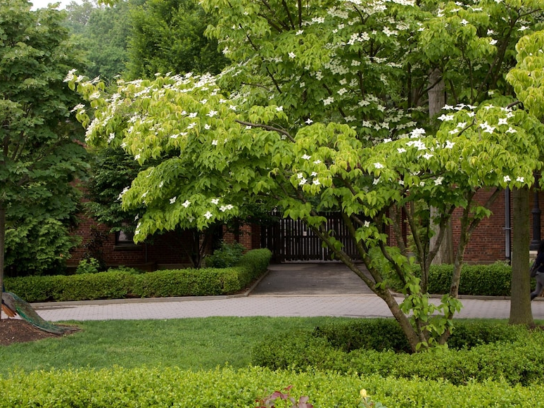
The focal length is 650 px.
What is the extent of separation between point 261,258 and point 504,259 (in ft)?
26.8

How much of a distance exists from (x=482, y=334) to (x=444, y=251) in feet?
30.5

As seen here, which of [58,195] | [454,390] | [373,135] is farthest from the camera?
[58,195]

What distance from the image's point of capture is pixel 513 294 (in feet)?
34.0

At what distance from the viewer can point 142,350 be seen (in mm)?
9904

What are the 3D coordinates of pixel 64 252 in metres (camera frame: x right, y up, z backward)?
(-5.63, -1.33, -17.80)

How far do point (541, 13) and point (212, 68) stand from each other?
1427 cm

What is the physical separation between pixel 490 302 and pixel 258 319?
5.91m

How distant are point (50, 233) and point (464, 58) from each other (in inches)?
525

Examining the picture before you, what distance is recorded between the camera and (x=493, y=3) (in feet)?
22.3

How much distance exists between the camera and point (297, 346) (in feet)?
23.3

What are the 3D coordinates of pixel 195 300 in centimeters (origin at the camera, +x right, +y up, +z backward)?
(-199, -252, -1708)

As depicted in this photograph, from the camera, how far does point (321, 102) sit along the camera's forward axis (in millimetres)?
7512

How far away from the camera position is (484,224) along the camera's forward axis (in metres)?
21.8

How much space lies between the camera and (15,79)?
11573mm

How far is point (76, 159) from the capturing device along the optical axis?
11.7 m

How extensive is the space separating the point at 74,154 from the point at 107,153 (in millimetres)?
7036

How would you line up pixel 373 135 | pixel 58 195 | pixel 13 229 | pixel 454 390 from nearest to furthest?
pixel 454 390 → pixel 373 135 → pixel 58 195 → pixel 13 229

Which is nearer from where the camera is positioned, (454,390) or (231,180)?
(454,390)

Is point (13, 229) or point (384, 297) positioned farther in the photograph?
point (13, 229)

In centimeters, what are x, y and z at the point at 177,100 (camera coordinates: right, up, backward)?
(-87, 96, -604)

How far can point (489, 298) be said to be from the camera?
1556 centimetres

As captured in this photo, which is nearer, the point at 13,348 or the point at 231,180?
the point at 231,180
